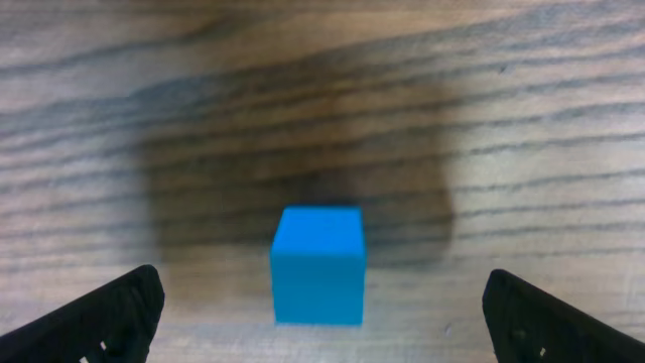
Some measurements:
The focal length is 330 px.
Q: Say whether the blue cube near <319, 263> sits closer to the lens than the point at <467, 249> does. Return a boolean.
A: True
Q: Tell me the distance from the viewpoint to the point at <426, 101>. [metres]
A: Estimated at 0.096 metres.
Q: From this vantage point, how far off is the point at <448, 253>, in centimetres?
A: Looks like 11.5 centimetres.
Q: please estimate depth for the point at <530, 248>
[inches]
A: Roughly 4.4 inches.
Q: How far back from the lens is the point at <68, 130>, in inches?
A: It's 4.1 inches away.
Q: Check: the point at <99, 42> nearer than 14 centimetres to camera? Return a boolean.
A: True
